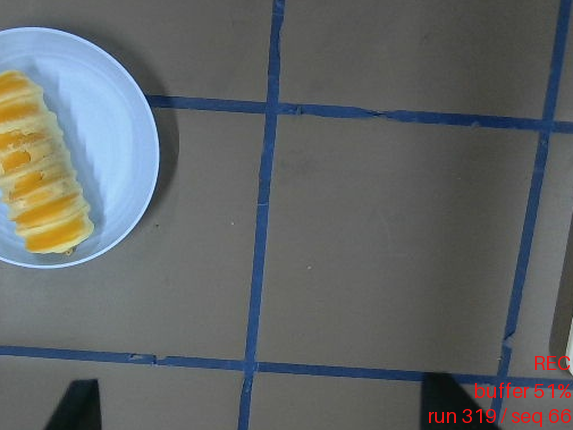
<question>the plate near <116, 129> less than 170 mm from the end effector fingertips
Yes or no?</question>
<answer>no</answer>
